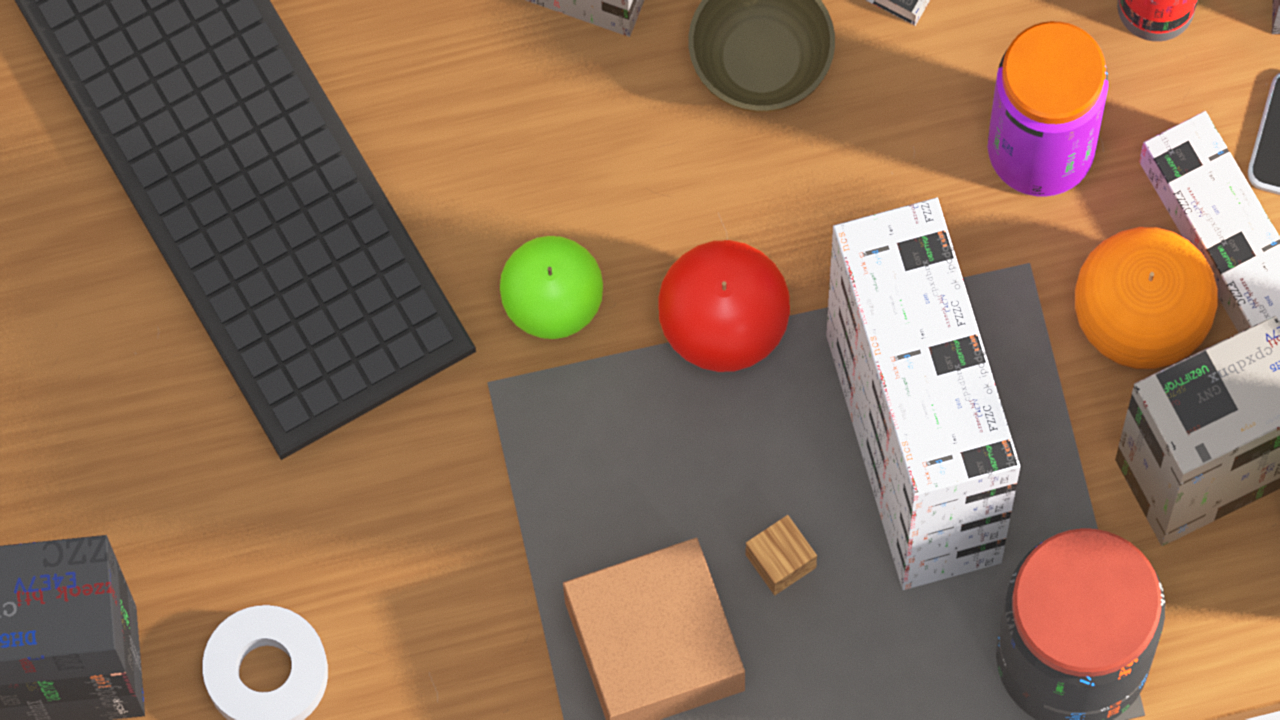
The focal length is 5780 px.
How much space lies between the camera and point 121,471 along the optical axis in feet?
10.983

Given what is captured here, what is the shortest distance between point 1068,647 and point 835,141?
1.267ft

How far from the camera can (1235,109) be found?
3399 mm

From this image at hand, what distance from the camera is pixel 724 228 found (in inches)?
133.19

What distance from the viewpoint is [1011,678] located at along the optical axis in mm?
3258

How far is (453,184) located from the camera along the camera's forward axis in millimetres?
3393

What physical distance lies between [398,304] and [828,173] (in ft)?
0.868

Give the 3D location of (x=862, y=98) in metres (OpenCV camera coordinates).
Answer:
(0.131, -0.154, 3.404)

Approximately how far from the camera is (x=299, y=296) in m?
3.357

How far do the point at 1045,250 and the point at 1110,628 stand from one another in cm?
29.7

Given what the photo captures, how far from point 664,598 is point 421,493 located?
0.169 metres

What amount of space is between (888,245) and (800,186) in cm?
24.7

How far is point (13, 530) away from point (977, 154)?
0.604m

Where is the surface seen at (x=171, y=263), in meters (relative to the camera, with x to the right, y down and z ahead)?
(-0.273, -0.056, 3.368)

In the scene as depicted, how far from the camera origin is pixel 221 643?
329.9 centimetres

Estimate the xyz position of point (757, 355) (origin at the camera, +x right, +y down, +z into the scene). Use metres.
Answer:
(0.067, -0.003, 3.315)

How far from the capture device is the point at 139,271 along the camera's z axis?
3381mm

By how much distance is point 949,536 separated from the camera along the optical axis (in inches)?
126.91
